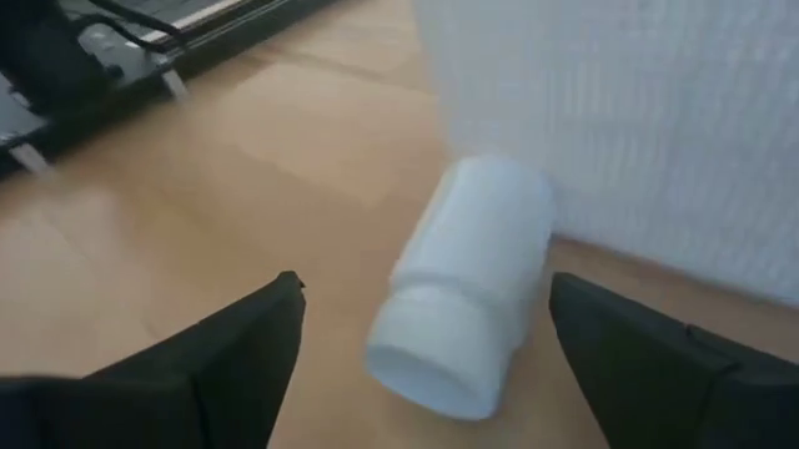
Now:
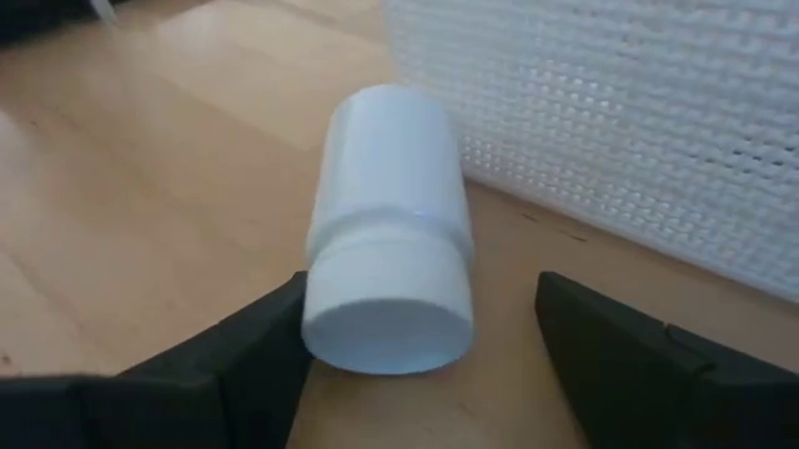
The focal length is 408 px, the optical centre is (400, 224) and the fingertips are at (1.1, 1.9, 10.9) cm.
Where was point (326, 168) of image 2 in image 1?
[421, 227]
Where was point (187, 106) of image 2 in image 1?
[262, 173]
